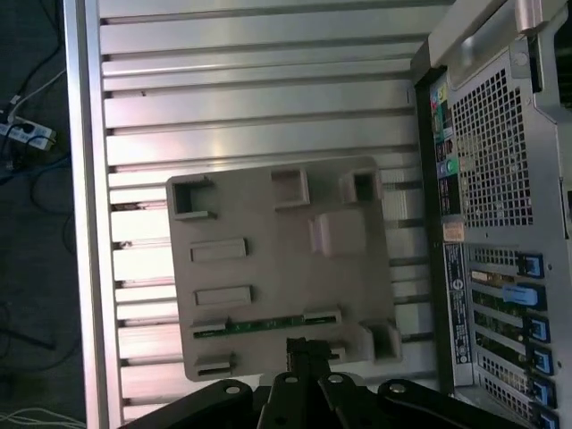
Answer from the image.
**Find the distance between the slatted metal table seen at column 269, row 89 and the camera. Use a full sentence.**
The picture puts the slatted metal table seen at column 269, row 89 at a depth of 37.0 centimeters.

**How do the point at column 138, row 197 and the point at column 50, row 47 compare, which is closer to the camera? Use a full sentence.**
Depth-wise, of the point at column 138, row 197 and the point at column 50, row 47, the nearer is the point at column 138, row 197.

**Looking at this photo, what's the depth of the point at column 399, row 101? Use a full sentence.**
Looking through the camera, the point at column 399, row 101 is about 37.2 centimeters away.

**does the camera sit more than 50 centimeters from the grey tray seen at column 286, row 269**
no

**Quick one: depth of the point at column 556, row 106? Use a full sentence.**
The distance between the lens and the point at column 556, row 106 is 21.6 centimeters.

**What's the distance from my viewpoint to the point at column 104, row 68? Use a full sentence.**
The picture puts the point at column 104, row 68 at a depth of 36.8 centimeters.

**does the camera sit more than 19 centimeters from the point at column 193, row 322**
yes

